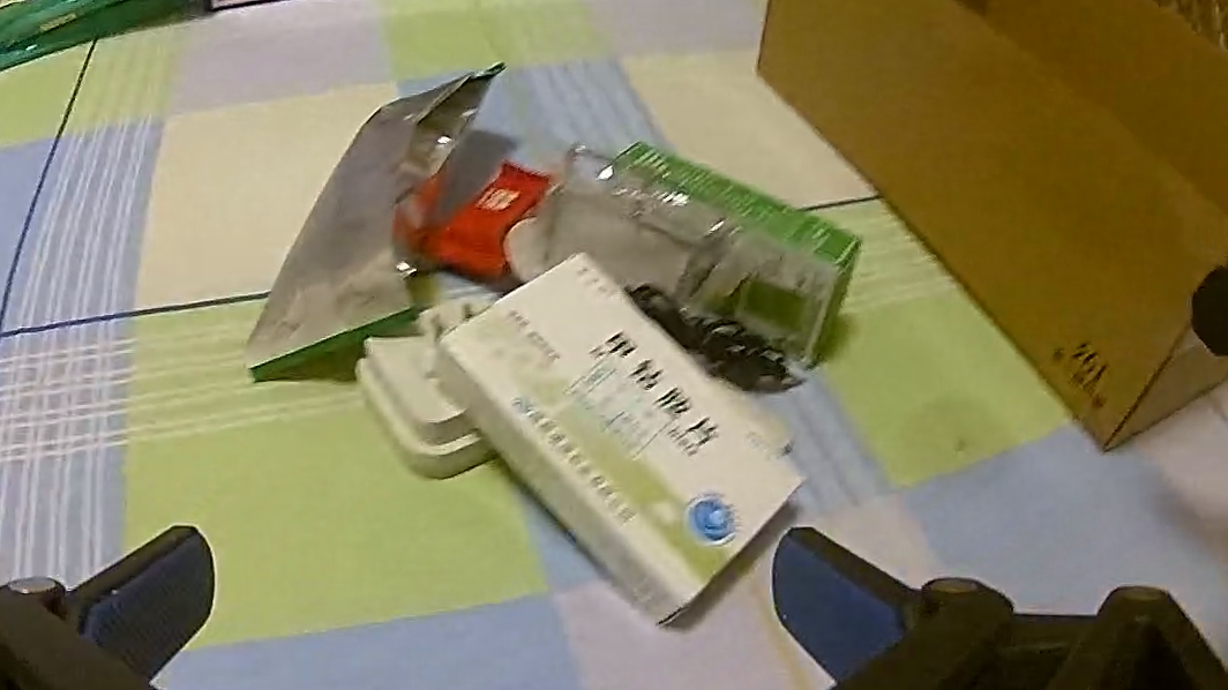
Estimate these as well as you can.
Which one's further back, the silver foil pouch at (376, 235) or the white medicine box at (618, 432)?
My answer is the silver foil pouch.

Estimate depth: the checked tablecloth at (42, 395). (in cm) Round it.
Roughly 34 centimeters from the viewpoint.

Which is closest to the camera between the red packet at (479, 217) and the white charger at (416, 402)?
The white charger is closer to the camera.

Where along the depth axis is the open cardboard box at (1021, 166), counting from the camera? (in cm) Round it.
I'd say 33 centimeters.

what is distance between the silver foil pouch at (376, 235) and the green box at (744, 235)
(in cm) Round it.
Looks like 15 centimeters.

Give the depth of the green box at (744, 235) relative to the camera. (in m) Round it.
Somewhere near 0.34 meters.

